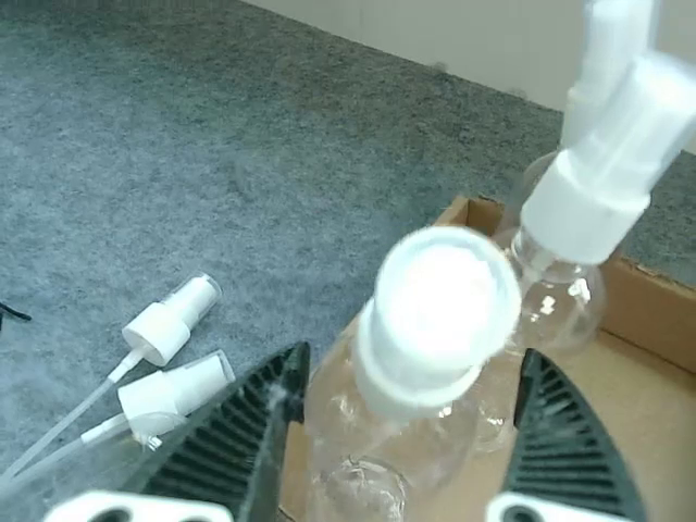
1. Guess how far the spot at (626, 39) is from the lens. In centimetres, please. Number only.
12.3
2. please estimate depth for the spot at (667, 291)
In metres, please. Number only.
0.199
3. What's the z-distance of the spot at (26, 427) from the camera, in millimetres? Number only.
194
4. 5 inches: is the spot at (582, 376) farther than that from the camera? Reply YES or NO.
YES.
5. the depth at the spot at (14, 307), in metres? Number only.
0.230
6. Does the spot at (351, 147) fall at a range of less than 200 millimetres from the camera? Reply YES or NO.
NO.
